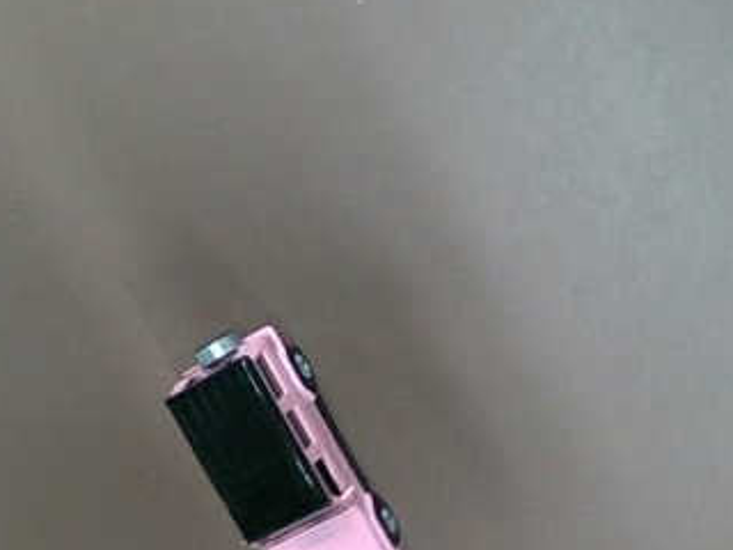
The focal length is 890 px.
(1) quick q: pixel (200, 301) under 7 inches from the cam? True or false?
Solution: false
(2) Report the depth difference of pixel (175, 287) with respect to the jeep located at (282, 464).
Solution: about 2 inches
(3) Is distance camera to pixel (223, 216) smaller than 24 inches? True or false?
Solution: true
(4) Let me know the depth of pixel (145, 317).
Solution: about 16 inches
